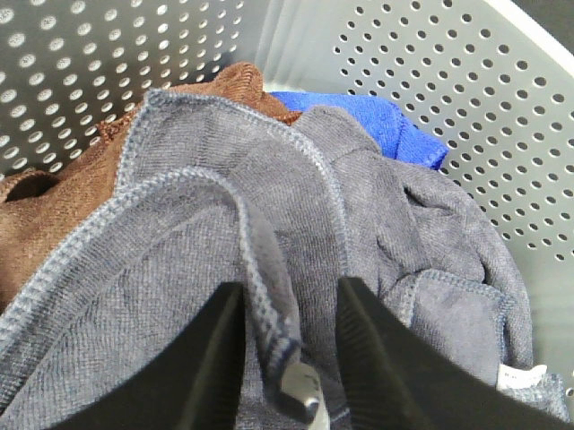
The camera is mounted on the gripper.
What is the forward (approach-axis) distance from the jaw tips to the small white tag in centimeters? 6.1 centimetres
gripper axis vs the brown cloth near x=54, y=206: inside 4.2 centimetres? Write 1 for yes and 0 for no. 0
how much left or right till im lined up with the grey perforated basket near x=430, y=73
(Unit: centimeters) right: 7.4 centimetres
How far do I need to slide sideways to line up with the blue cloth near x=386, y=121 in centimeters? right: 5.8 centimetres
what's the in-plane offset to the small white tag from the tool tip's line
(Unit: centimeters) right: 11.0 centimetres, down: 7.9 centimetres
